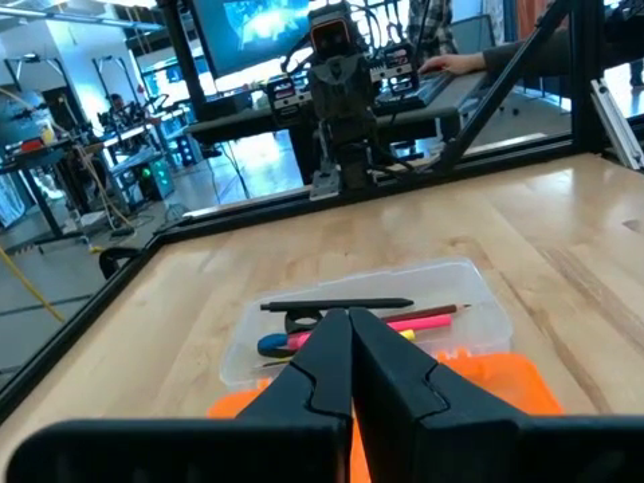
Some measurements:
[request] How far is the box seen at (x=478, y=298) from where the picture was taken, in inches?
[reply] 15.8in.
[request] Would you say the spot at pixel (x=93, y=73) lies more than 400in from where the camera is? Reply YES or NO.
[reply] NO.
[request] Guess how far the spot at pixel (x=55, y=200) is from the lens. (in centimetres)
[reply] 420.7cm.
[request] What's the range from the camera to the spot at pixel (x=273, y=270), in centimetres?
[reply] 56.9cm.
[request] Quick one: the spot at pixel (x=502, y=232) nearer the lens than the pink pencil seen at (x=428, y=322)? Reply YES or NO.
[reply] NO.
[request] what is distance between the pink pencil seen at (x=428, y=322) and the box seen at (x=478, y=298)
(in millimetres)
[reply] 62mm.
